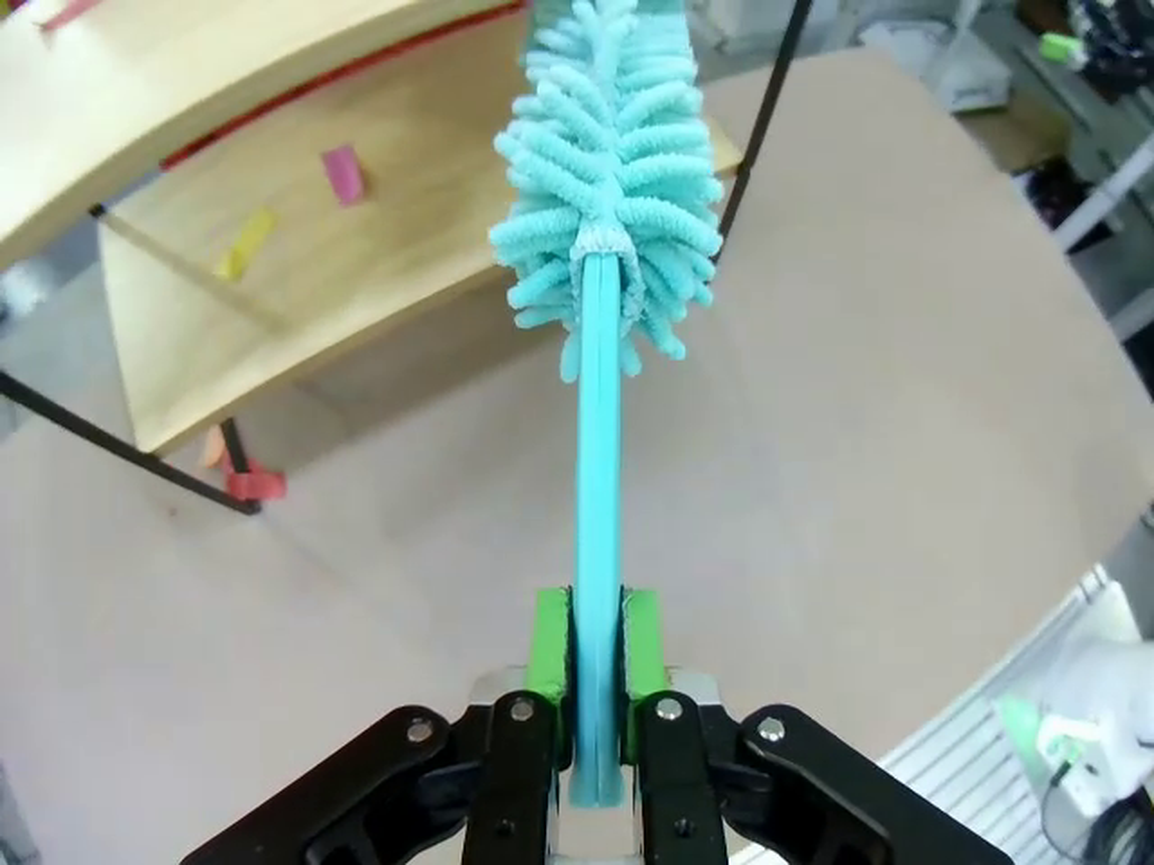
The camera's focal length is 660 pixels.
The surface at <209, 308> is 161 mm above the table.
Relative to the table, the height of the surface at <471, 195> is 162 mm.
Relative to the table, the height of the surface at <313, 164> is 162 mm.
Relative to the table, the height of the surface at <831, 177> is 0 mm.
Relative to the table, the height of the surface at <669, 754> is 362 mm.
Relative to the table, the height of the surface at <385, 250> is 162 mm.
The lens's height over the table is 464 mm.
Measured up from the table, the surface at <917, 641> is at 0 mm.
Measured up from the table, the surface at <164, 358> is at 161 mm.
